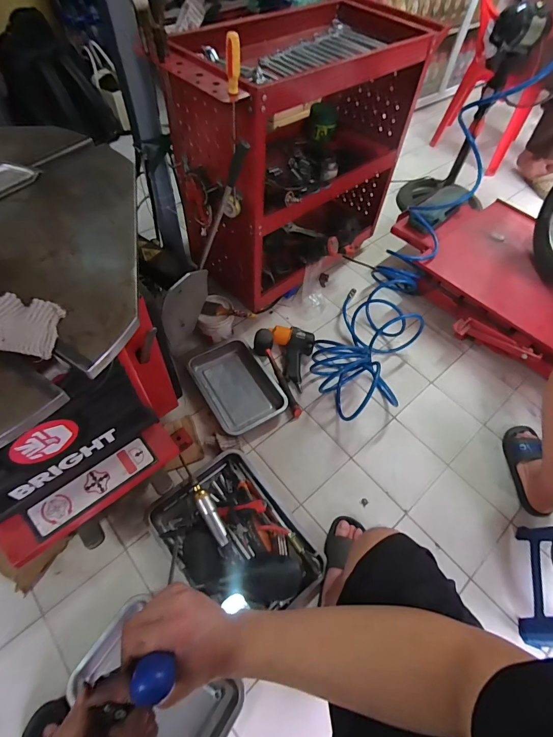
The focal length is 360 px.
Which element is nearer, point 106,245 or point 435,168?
point 106,245

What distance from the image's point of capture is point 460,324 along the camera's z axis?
1236 mm

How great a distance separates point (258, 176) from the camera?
0.86 m

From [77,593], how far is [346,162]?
4.932 feet

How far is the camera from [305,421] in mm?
1104

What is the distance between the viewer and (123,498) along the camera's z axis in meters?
0.90

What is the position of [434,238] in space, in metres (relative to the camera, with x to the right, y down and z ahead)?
(0.586, -0.482, 1.343)

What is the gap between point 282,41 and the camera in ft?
3.54

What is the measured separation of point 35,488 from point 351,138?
1432 millimetres

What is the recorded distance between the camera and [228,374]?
1.18 m

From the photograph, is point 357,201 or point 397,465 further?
point 357,201

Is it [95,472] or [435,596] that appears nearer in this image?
[435,596]

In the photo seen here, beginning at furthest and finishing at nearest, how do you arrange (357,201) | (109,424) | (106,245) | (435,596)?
(357,201), (109,424), (106,245), (435,596)

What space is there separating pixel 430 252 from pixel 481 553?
97.9 centimetres

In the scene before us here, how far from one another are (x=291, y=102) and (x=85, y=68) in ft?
3.48

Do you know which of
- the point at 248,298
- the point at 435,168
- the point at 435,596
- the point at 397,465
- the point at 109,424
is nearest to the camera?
the point at 435,596

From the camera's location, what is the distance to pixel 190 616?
1.110 feet

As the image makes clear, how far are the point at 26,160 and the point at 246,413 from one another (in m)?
0.77

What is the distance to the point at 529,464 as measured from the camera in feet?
3.34

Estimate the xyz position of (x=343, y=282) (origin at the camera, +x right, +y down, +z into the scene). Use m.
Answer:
(0.277, -0.354, 1.486)

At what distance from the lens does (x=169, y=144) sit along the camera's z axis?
1074 millimetres

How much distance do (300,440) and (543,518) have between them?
0.70 metres

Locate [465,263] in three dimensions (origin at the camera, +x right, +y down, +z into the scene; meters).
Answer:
(0.679, -0.376, 1.303)
